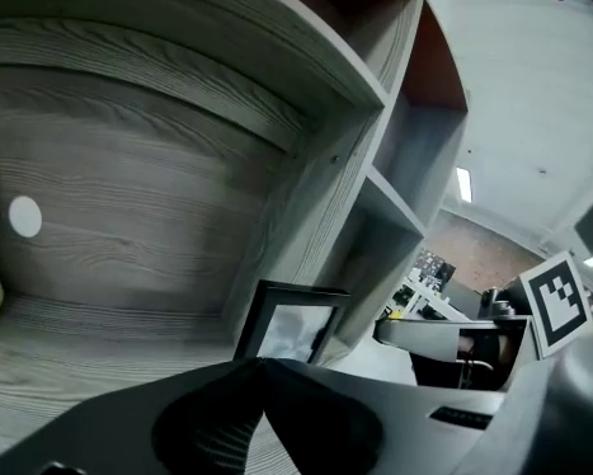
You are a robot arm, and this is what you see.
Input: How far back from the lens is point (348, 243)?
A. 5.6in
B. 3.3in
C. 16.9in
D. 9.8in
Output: C
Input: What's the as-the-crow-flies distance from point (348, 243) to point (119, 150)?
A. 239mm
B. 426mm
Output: B
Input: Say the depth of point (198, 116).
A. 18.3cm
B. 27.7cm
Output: A
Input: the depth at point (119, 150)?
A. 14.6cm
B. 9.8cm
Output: A
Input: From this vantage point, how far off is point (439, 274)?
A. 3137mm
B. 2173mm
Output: B
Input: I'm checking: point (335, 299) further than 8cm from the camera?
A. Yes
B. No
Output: A
